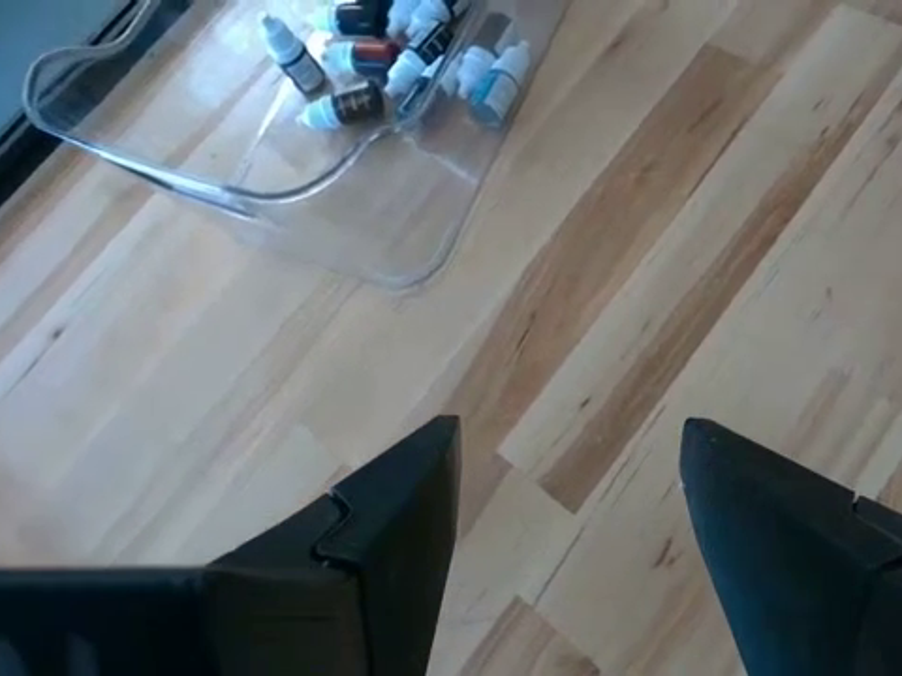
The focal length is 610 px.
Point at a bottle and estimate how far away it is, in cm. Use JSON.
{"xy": [493, 96], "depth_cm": 31.4}
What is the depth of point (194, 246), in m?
0.35
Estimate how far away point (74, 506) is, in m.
0.31
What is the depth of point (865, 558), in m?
0.06
